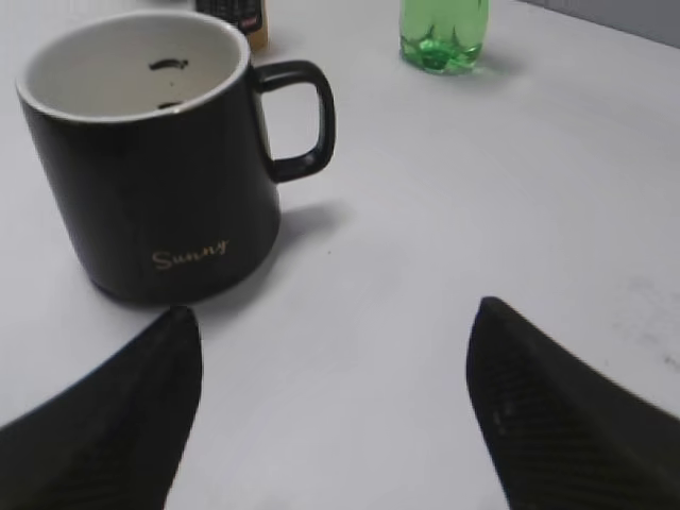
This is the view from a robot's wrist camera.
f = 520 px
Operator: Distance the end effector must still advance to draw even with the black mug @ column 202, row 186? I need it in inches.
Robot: 3.4
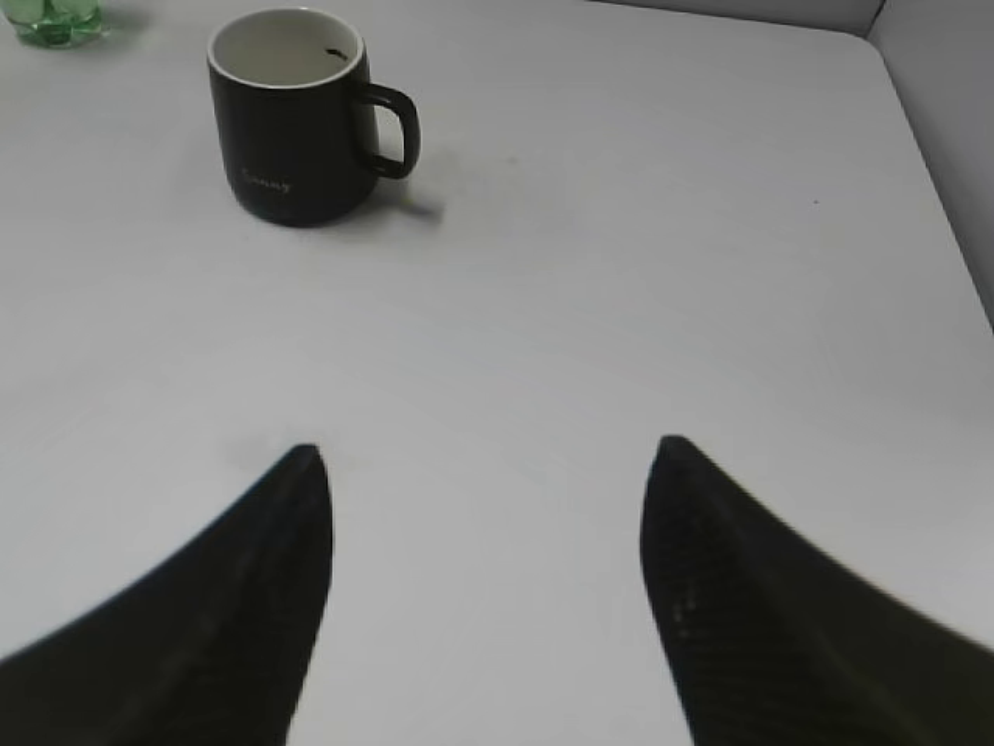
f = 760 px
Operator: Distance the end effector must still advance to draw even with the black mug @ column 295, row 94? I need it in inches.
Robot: 11.6
